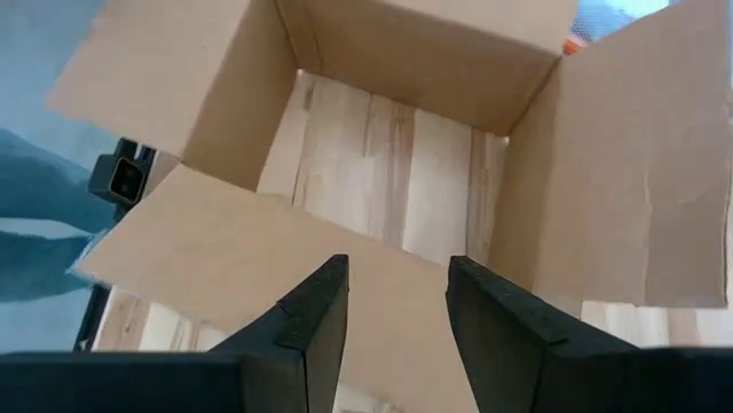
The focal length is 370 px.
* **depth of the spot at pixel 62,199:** 0.924 m
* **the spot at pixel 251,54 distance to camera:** 0.357 m
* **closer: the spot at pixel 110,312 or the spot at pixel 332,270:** the spot at pixel 332,270
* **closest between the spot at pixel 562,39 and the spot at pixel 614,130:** the spot at pixel 614,130
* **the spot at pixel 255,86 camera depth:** 0.381 m
